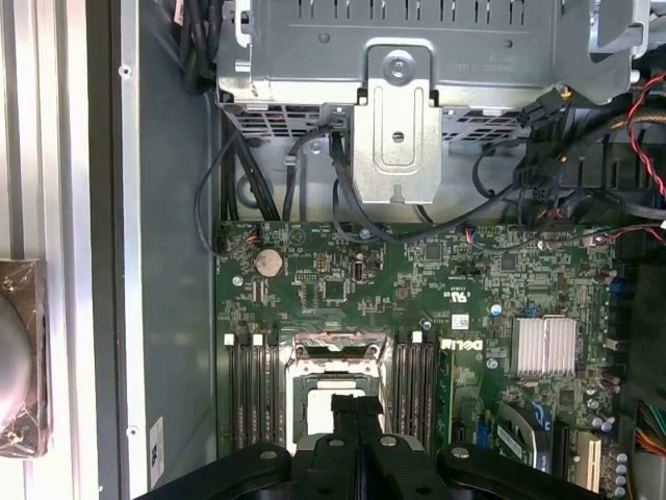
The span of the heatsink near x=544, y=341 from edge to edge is 0.047 m.
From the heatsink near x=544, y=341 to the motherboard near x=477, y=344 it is 0.050 m.
